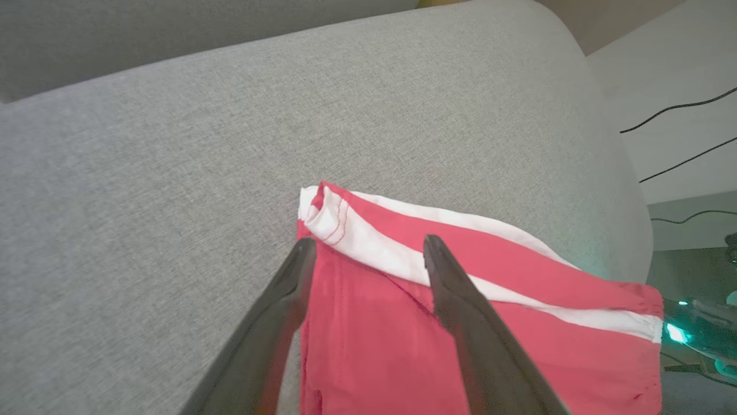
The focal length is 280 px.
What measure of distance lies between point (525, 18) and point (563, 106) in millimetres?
134

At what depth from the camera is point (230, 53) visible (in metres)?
0.16

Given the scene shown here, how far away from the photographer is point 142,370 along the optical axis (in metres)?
0.11

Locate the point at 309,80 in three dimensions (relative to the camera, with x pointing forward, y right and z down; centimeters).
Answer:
(18.3, -3.9, -9.1)

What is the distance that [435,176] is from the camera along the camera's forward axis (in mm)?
206

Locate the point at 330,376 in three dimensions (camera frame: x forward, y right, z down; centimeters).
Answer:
(13.3, -1.8, 7.4)

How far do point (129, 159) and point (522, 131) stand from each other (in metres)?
0.31

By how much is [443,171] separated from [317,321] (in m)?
0.14

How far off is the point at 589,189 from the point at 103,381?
1.460 ft

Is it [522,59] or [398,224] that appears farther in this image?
[522,59]

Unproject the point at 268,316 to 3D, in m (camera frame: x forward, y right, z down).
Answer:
(0.071, -0.026, 0.025)

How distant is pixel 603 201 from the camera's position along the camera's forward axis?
1.139 feet

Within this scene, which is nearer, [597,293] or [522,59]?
[597,293]

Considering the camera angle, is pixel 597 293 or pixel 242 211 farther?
pixel 597 293

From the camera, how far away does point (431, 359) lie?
151 millimetres

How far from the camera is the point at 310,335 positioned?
0.451 ft

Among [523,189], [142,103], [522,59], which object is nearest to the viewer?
[142,103]

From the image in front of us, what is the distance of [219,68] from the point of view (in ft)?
0.53

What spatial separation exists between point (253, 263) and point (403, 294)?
81mm

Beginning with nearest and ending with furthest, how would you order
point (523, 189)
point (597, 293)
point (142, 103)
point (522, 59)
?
point (142, 103) < point (597, 293) < point (523, 189) < point (522, 59)

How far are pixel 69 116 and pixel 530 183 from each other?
12.76 inches

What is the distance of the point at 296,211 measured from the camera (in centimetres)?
15.5

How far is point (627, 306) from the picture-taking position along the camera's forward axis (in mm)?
210
